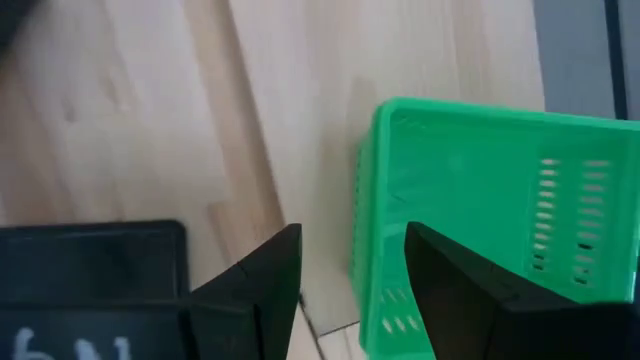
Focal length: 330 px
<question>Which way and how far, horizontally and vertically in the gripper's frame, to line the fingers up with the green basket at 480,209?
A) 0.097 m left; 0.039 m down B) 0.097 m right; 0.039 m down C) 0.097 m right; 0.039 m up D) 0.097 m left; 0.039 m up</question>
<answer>B</answer>
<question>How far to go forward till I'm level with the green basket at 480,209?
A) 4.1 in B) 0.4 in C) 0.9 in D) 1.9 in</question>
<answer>A</answer>
